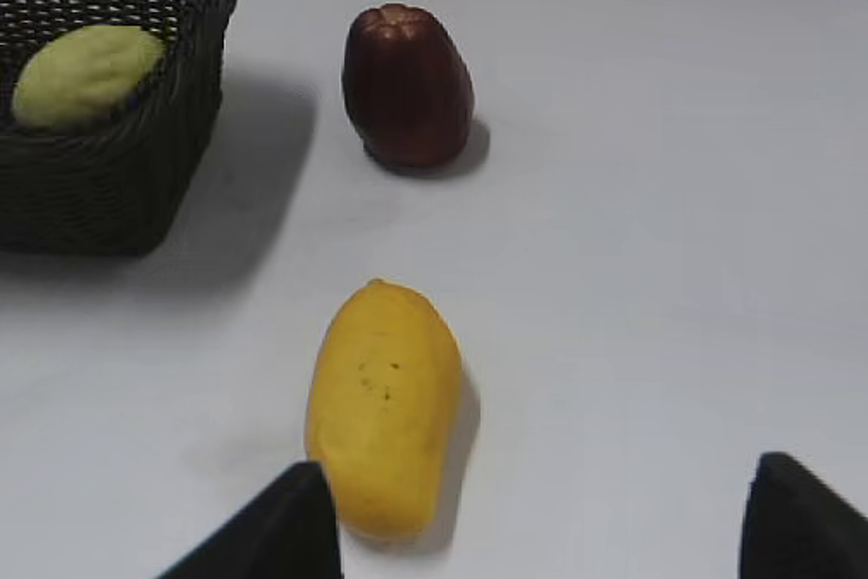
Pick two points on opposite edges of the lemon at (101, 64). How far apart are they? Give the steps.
True size ~ 8.5 cm
Edge pixels: (16, 116), (152, 35)
Size in pixels = sqrt((152 - 16)**2 + (116 - 35)**2) = 158 px
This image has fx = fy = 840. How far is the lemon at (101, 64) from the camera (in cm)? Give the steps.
Depth = focal length * true size / size in pixels = 840 * 8.5 / 158 = 45.2 cm
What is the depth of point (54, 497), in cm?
37.5
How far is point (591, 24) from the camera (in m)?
0.61
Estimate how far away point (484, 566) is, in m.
0.35
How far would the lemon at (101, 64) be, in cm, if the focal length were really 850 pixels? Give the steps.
Depth = focal length * true size / size in pixels = 850 * 8.5 / 158 = 45.7 cm
